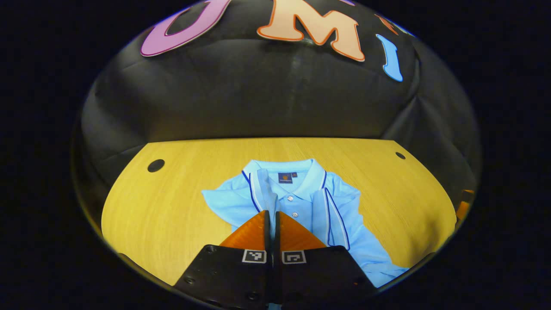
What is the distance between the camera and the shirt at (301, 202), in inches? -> About 8.2 in.
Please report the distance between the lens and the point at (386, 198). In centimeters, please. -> About 21.1 cm.
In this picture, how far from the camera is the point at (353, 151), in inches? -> About 14.2 in.
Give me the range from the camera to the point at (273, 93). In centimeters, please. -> About 30.9 cm.
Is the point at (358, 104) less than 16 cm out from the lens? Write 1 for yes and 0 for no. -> 0
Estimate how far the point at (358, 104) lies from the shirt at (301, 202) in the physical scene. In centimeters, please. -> About 37.5 cm.
